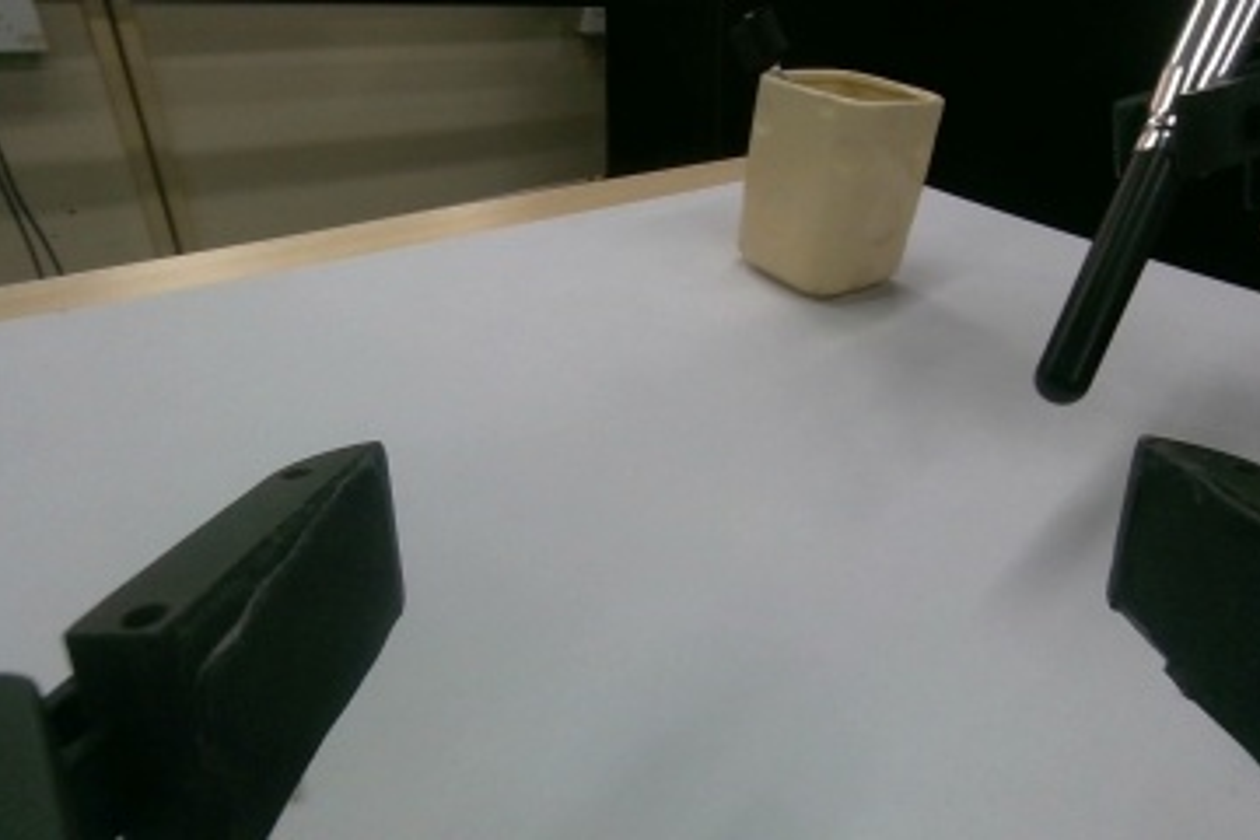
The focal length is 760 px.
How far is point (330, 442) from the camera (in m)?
0.282
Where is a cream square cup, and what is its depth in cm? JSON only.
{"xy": [845, 124], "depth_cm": 37.7}
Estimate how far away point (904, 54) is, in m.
1.059
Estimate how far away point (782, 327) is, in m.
0.403
